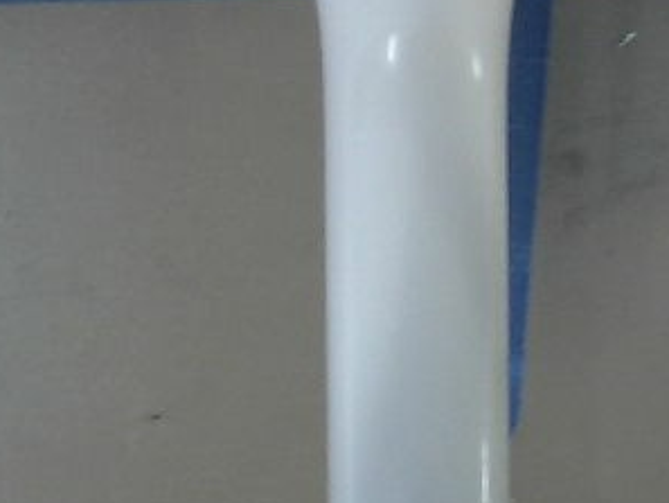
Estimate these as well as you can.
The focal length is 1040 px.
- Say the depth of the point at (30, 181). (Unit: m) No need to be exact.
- It's about 0.24 m away.
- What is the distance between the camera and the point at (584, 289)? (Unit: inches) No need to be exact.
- The depth is 11 in.
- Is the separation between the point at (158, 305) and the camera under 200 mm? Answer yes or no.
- No
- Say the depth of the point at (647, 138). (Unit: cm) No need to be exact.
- About 26 cm.
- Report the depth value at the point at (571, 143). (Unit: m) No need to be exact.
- It's about 0.25 m away.
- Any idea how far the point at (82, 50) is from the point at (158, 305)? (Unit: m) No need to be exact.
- approx 0.06 m
